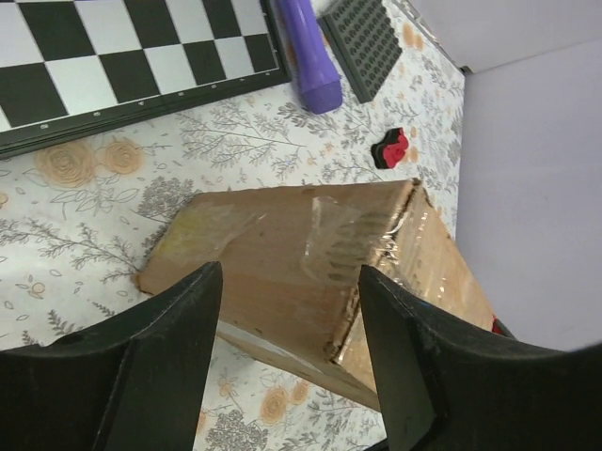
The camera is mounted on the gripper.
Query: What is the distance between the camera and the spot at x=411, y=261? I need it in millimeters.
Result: roughly 190 millimeters
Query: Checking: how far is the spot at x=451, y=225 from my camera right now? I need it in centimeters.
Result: roughly 76.6 centimeters
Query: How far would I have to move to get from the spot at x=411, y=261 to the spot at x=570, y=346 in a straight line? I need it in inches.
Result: roughly 26.5 inches
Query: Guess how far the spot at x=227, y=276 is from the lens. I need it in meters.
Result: roughly 0.225 meters
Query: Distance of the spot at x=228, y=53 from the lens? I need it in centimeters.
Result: roughly 34.2 centimeters
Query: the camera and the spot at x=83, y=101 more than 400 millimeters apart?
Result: no
